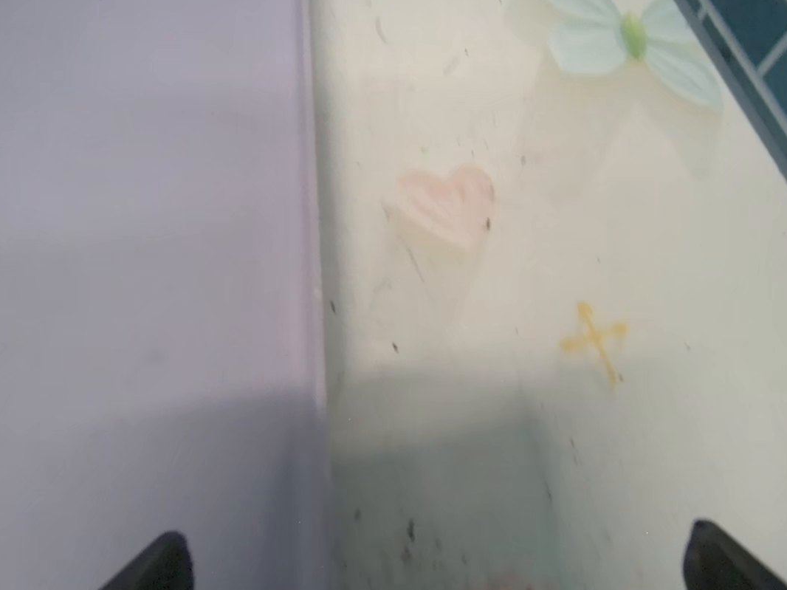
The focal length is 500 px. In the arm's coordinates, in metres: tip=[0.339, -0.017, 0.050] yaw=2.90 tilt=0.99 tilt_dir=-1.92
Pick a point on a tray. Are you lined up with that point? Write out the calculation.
Tray: pixel (17, 189)
Spot straight below the gripper: (401, 557)
Offset right in the image: about -0.118 m
Offset up in the image: about 0.090 m
Image right, in the arm's axes = (cos(yaw), sin(yaw)) = (cos(2.90), sin(2.90)) = (-0.971, 0.239)
Image up, in the arm's axes = (-sin(yaw), cos(yaw)) = (-0.239, -0.971)
Move = offset right * image right + offset up * image up = -0.118 * (-0.971, 0.239) + 0.090 * (-0.239, -0.971) = (0.093, -0.116) m
Goal = tip + move = (0.339, -0.017) + (0.093, -0.116) = (0.432, -0.133) m
Length of the move = sqrt(0.093^2 + (-0.116)^2) = 0.149 m
Lined up (within 0.02 m)? 0.149 >= 0.02, so no
